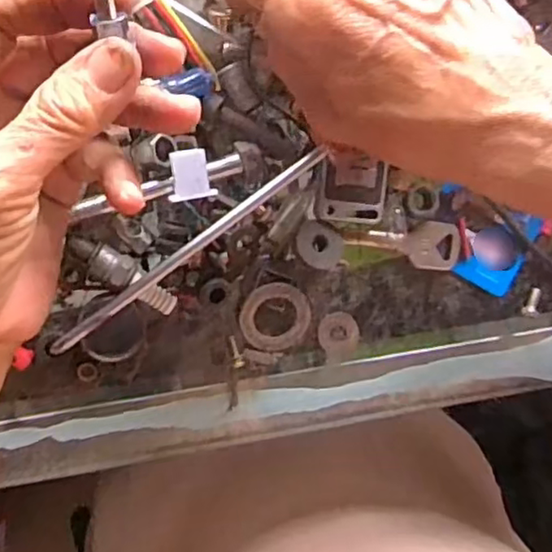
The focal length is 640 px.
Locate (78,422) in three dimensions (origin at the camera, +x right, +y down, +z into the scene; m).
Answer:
(-0.091, 0.067, 0.296)

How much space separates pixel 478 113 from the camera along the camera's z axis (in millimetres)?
205

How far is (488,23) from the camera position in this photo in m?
0.209

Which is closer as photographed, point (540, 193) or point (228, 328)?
point (540, 193)

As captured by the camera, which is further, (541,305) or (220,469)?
(220,469)

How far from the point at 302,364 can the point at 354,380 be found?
0.028 meters

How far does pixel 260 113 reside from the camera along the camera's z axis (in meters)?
0.283

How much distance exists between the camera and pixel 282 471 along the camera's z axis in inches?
17.59

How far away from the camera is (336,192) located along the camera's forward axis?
0.964ft

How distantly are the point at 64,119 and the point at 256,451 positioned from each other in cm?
34.5

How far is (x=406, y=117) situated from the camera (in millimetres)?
210

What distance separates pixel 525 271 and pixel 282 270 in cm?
12.6

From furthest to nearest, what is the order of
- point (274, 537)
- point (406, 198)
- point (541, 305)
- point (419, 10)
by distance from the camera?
point (274, 537)
point (541, 305)
point (406, 198)
point (419, 10)

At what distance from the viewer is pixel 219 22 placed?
0.276 metres

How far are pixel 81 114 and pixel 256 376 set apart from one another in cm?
16.2

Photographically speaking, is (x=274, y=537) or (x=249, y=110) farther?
(x=274, y=537)

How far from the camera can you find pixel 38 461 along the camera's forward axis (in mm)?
294

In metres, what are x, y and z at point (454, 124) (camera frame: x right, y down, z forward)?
(0.057, -0.049, 0.207)

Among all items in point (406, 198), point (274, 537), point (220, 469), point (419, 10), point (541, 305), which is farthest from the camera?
point (220, 469)

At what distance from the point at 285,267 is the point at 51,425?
12.9 cm

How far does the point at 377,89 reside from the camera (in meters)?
0.209

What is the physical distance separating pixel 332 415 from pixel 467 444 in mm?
237

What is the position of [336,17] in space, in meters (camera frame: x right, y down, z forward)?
(0.019, -0.082, 0.199)
